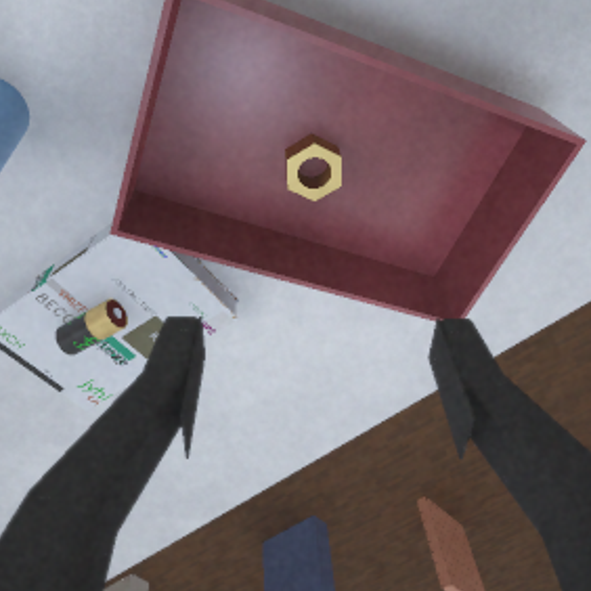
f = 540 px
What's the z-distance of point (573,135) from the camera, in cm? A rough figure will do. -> 33
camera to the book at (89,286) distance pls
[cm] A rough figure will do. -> 42
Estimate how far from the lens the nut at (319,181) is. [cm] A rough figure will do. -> 39
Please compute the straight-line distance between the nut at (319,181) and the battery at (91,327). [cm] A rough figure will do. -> 20
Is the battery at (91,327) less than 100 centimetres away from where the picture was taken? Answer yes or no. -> yes
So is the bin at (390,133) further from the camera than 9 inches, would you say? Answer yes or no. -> yes
